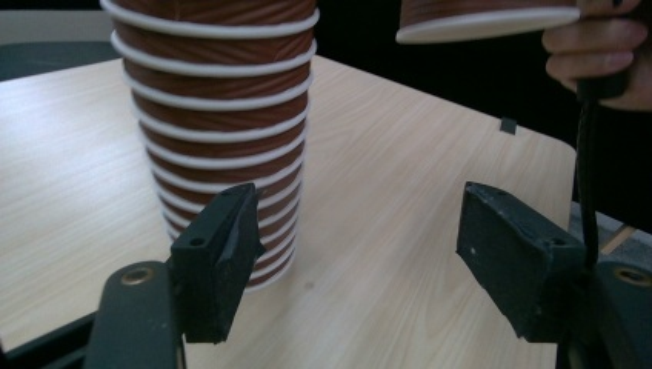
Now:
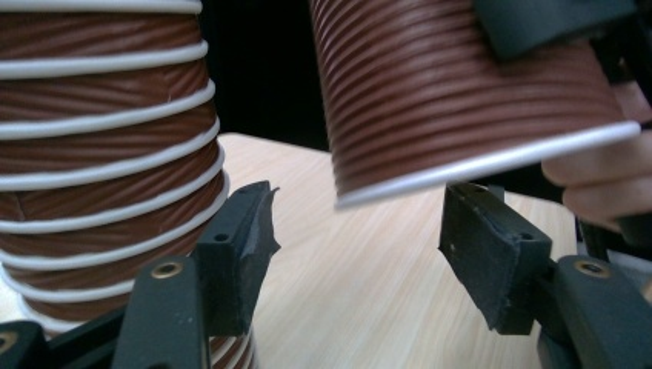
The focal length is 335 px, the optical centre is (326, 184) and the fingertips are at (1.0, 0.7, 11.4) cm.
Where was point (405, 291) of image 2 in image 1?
[419, 191]
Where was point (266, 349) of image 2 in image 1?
[303, 214]
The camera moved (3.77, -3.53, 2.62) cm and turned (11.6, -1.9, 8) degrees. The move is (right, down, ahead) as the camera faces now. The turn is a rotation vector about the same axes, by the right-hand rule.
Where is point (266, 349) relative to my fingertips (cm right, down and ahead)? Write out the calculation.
Same point in image 1: (303, 214)
Lens distortion: small
Corrected for the turn = (303, 214) rotated by (-11.6, 1.9, -8) degrees = (323, 287)
Shift in y = 287 - 349 = -62 px
Pixels from centre = 287 - 184 = 103 px
Depth = (focal length * move down - pixels from centre * move ahead) / shift = (335 * (-3.53) - 103 * 2.62) / (-62) = (-1182.55 - 269.86) / (-62) = -1452.41 / (-62) = 23.4 cm
Right of the camera = (x - centre x) * depth / focal length = (266 - 326) * 23.4 / 335 = -4.2 cm
Down from the camera = (y - centre y) * depth / focal length = (349 - 184) * 23.4 / 335 = 11.5 cm
Offset = (right, down, depth) - fingertips = (-4.2, 11.5, 23.4) - (1.0, 0.7, 11.4) = (-5.2, 10.8, 12.0) cm
Would the fingertips close on that exact spot? no
